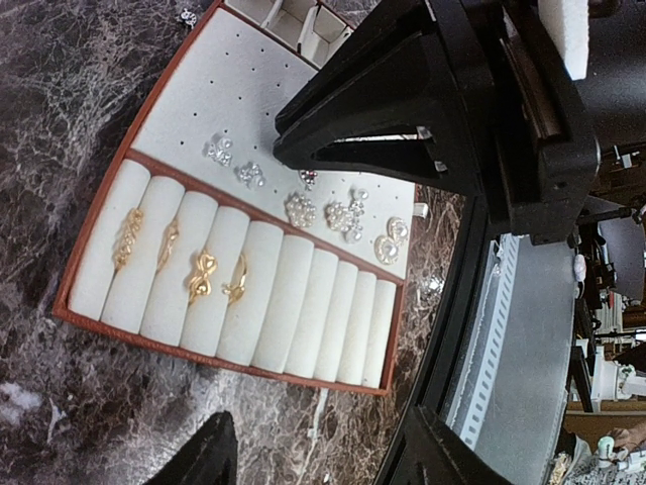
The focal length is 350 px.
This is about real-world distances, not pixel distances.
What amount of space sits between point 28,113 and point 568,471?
1.010 metres

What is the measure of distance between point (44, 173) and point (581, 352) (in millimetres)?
803

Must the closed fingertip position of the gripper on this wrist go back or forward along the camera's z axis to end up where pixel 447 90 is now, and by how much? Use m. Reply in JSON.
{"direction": "back", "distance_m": 0.020}

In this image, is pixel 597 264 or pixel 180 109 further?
pixel 597 264

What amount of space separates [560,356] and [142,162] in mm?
654

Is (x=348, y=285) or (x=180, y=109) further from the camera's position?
(x=348, y=285)

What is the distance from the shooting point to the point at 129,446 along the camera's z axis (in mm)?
107

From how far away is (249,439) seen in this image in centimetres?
14.0

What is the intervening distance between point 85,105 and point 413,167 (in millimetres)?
135

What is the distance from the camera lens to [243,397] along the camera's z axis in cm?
14.2

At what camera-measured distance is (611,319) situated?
340.4 centimetres

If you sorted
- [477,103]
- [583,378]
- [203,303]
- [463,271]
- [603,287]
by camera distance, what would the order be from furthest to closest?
1. [603,287]
2. [583,378]
3. [463,271]
4. [203,303]
5. [477,103]

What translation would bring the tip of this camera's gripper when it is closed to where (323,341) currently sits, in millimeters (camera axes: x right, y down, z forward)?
(2, -12, 55)

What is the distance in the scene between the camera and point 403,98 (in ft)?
0.266

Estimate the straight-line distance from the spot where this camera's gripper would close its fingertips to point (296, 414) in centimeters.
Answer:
7.2

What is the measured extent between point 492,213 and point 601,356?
3.184 ft

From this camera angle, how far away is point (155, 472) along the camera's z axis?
111mm

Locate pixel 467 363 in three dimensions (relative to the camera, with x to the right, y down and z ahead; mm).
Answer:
(128, 99, 258)

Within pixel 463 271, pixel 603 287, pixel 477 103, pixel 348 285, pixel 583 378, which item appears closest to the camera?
pixel 477 103

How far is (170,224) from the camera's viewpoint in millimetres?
114

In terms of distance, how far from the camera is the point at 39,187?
0.333 ft

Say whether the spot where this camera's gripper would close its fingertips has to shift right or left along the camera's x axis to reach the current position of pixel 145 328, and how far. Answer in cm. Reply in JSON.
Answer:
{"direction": "left", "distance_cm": 5.9}

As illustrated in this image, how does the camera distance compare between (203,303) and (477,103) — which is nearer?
(477,103)

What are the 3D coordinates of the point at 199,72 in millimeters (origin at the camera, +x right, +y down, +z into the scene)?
(-48, -71, 127)

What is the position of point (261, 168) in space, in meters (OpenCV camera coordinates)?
(-0.021, -0.031, 0.139)

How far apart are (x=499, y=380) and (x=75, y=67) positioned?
404 millimetres

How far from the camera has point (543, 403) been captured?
40.0cm
